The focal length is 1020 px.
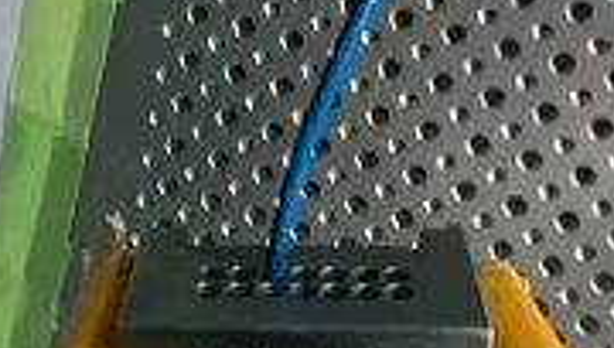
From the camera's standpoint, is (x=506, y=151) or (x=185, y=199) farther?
(x=185, y=199)

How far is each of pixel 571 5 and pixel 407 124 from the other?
0.248 ft

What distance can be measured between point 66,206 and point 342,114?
0.139 meters

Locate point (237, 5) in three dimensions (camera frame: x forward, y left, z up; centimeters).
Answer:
(39.8, 2.7, 6.6)

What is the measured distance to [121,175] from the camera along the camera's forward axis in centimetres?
44.4

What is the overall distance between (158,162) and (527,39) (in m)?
0.163

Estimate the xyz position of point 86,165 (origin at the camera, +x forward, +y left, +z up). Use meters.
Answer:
(0.447, 0.096, 0.004)

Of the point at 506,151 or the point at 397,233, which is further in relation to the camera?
the point at 397,233

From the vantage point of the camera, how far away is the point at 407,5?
14.94 inches

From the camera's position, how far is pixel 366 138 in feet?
1.327

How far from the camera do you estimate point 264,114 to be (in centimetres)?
41.3

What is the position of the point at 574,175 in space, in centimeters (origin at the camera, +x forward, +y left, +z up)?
(38.9, -10.1, -0.1)

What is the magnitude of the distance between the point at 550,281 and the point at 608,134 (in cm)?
6.4

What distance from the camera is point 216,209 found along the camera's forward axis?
43.7 cm

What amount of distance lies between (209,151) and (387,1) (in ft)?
0.329

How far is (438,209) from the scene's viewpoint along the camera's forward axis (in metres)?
0.409

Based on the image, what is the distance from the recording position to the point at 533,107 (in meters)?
0.381

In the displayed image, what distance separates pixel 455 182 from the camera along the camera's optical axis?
0.401m

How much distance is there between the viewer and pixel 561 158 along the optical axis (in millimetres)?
386

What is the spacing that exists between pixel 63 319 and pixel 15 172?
77mm

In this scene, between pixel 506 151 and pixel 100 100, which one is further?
pixel 100 100
